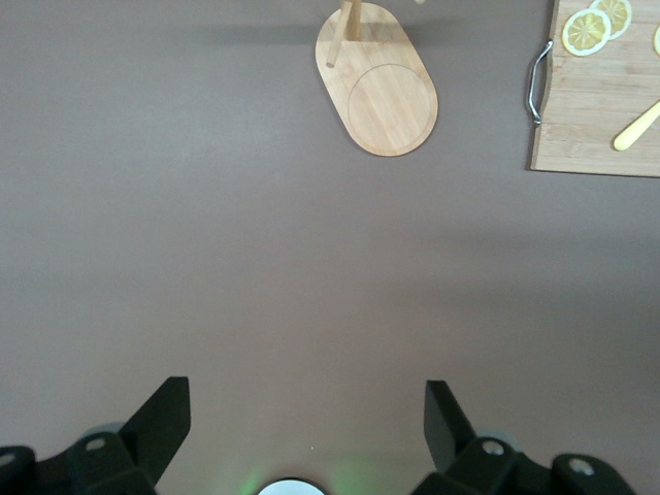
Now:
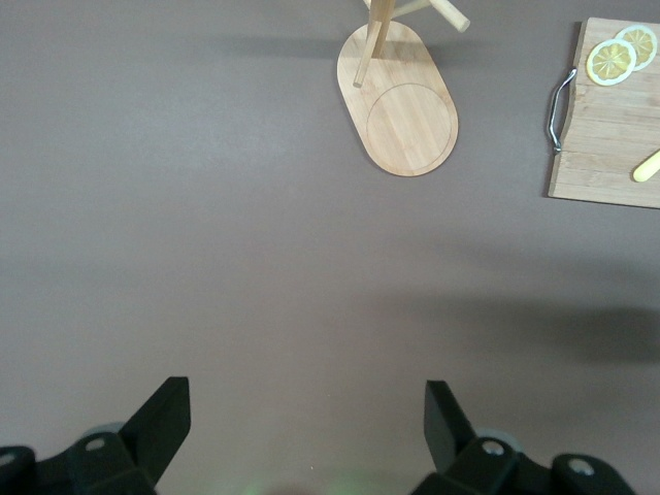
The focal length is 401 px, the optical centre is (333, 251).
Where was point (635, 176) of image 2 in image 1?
[616, 145]
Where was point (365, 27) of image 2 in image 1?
[340, 10]
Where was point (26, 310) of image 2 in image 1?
[27, 306]
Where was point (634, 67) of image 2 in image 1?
[610, 36]
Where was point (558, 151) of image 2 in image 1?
[538, 123]
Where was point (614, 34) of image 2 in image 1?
[588, 4]
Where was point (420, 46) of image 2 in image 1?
[396, 27]
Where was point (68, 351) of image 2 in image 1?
[70, 343]
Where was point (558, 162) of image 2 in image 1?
[539, 135]
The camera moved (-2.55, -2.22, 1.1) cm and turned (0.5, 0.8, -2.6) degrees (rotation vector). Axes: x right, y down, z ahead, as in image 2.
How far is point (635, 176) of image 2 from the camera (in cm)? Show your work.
Same point in image 1: (616, 145)
Lens distortion: small
Corrected for the turn = (616, 145) rotated by (-0.5, -0.8, 2.6) degrees = (611, 162)
Disparity in x = 611 - 635 = -24 px
Pixels from centre = 611 - 333 = 278 px
Depth = (focal length · move right - pixels from centre · move ahead) / disparity = (401 · (-2.55) - 278 · 1.1) / (-24) = (-1022.55 - 305.8) / (-24) = -1328.35 / (-24) = 55.3 cm
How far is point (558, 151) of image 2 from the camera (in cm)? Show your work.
Same point in image 1: (538, 123)
Lens distortion: small
Corrected for the turn = (538, 123) rotated by (-0.5, -0.8, 2.6) degrees = (536, 137)
Disparity in x = 536 - 558 = -22 px
Pixels from centre = 536 - 333 = 203 px
Depth = (focal length · move right - pixels from centre · move ahead) / disparity = (401 · (-2.55) - 203 · 1.1) / (-22) = (-1022.55 - 223.3) / (-22) = -1245.85 / (-22) = 56.6 cm
